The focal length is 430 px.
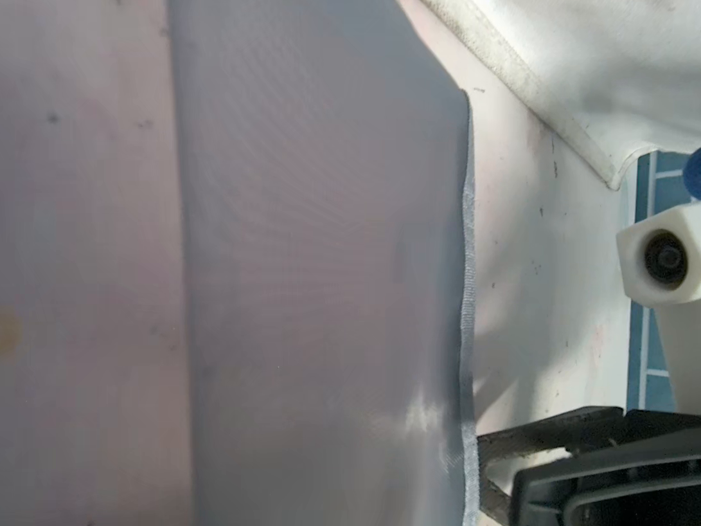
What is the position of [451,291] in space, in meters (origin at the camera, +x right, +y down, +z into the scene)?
(0.035, 0.010, 0.149)

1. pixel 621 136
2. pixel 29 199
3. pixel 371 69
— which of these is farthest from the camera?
pixel 621 136

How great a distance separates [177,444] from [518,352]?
16.9 centimetres

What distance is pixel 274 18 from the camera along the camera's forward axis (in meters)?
0.09

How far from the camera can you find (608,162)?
0.959ft

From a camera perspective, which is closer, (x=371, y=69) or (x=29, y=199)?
(x=29, y=199)

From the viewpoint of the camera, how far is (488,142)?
172 mm

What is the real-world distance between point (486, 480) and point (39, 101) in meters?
0.17

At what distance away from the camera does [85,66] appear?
7.1 cm

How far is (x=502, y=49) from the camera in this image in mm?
160

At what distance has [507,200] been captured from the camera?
18.8 cm

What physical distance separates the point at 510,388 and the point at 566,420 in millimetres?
32

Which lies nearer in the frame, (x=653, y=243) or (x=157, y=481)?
(x=157, y=481)

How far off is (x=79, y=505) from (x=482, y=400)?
145 mm

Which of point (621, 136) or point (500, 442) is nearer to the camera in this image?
point (500, 442)

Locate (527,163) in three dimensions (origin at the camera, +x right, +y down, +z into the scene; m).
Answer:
(0.083, -0.042, 0.203)

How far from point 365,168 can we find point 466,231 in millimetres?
60

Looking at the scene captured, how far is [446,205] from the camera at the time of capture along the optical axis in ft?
0.48

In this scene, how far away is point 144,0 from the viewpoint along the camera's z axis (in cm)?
7.7

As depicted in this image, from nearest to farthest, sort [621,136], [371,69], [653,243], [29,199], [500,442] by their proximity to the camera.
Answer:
[29,199] → [371,69] → [653,243] → [500,442] → [621,136]

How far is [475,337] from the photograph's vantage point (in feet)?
0.54

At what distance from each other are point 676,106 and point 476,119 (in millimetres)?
103

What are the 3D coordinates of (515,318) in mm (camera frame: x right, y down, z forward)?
(78, 25, 198)
